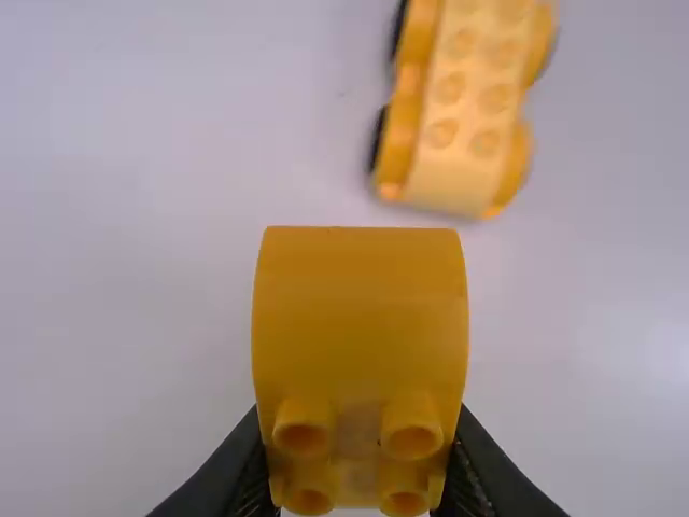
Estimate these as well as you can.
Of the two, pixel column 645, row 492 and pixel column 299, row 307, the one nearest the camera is pixel column 299, row 307.
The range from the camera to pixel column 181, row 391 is 18 centimeters.
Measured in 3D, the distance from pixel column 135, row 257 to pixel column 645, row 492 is 25 centimeters.
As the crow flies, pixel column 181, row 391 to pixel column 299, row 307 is 14 centimeters.
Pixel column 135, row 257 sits 18 centimeters from the camera.
